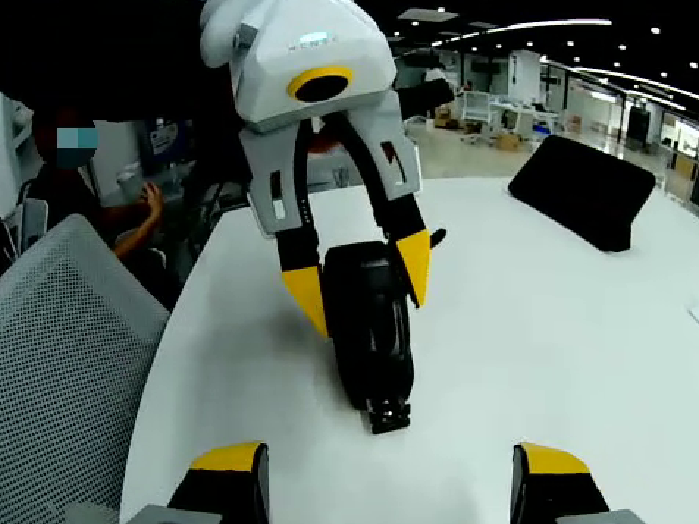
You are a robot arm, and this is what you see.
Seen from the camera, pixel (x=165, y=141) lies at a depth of 200.2cm.
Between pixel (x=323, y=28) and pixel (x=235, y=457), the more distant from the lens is pixel (x=323, y=28).
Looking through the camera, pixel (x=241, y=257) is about 38.3cm away.
